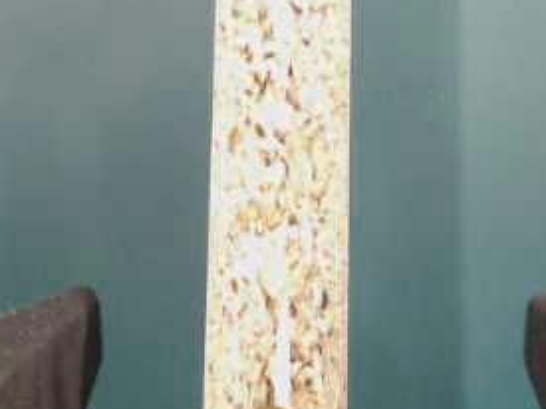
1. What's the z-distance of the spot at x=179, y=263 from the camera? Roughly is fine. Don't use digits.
seven inches
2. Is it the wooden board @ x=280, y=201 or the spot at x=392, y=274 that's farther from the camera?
the spot at x=392, y=274
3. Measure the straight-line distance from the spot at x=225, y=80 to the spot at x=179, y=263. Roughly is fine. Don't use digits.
two inches
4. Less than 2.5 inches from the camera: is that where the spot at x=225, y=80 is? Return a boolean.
false
